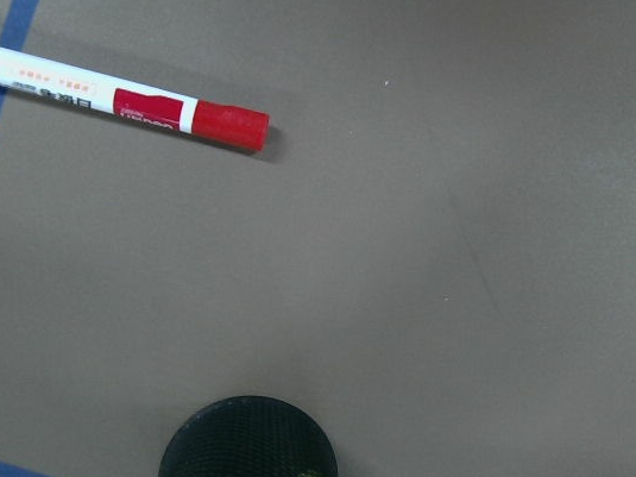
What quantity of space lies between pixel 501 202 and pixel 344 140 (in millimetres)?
79

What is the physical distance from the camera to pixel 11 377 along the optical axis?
24.0 cm

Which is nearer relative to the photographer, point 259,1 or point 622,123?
point 259,1

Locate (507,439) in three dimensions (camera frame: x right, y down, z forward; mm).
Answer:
(91, 97, 265)

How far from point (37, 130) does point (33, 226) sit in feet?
0.137

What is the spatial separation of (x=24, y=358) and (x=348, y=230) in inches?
6.11

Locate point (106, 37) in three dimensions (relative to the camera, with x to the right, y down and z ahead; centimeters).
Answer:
(-9.2, -8.7, 23.7)

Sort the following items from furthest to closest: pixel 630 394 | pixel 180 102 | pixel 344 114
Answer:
pixel 630 394, pixel 344 114, pixel 180 102

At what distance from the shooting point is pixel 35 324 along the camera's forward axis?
0.786 feet

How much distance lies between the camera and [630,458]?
27.2 cm

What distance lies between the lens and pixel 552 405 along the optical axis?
0.874ft

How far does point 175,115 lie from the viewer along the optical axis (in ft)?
0.749

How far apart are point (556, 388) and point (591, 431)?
2.9 centimetres

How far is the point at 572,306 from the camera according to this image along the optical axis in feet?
0.869

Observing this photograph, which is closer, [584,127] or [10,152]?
[10,152]

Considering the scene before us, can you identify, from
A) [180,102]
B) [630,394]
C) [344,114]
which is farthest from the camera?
[630,394]

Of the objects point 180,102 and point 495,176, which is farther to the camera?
point 495,176

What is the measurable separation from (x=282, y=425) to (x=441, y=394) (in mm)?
80

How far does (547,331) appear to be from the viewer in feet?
0.867

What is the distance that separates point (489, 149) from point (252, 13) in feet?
0.406

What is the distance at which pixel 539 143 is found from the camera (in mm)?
259

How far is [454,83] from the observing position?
9.97 inches

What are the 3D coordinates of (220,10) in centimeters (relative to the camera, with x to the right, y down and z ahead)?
(-4.3, -10.0, 24.1)
